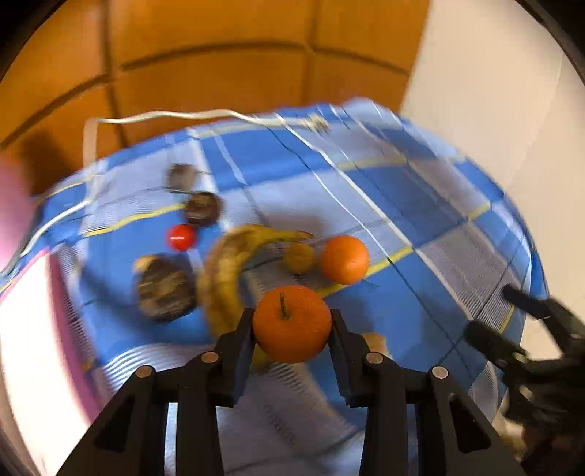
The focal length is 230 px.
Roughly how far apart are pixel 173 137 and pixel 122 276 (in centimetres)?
26.9

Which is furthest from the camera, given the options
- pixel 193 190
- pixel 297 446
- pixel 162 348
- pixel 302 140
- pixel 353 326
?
pixel 302 140

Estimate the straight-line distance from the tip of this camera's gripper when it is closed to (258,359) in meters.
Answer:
0.04

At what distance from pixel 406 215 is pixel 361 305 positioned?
0.505ft

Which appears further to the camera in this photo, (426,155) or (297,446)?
(426,155)

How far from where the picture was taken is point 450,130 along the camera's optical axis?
1.535ft

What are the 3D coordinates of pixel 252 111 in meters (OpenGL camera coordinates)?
(-0.080, 0.301, -0.395)

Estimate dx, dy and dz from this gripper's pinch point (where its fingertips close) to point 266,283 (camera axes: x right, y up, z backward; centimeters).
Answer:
(-2.0, 1.1, -5.5)

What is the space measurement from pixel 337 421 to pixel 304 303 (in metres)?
0.08

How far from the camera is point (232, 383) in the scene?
2.56 inches

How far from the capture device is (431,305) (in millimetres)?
185

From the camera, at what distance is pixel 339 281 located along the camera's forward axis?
17.9 centimetres

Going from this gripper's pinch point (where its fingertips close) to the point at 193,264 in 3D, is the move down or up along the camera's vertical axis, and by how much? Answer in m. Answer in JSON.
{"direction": "up", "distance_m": 0.026}

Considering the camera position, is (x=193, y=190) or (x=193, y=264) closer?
(x=193, y=264)

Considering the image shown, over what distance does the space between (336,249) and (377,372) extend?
0.394 feet

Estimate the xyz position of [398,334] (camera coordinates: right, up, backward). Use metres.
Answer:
(0.091, -0.067, -0.166)

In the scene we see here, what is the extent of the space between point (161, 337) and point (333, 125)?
0.46 metres

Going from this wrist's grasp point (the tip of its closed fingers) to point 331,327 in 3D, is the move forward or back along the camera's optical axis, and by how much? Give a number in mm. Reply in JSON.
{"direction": "back", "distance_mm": 28}

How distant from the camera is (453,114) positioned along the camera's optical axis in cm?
43.3

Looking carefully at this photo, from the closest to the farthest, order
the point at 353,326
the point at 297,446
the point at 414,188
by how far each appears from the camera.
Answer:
1. the point at 297,446
2. the point at 353,326
3. the point at 414,188

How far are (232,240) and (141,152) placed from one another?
27.7cm

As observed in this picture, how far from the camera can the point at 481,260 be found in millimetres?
234

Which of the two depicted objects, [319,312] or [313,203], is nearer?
[319,312]

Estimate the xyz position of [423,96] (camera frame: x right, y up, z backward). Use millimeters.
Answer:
(418, 499, -482)

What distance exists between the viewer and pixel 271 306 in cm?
10.1

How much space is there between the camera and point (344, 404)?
13.0 cm

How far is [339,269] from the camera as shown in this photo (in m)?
0.17
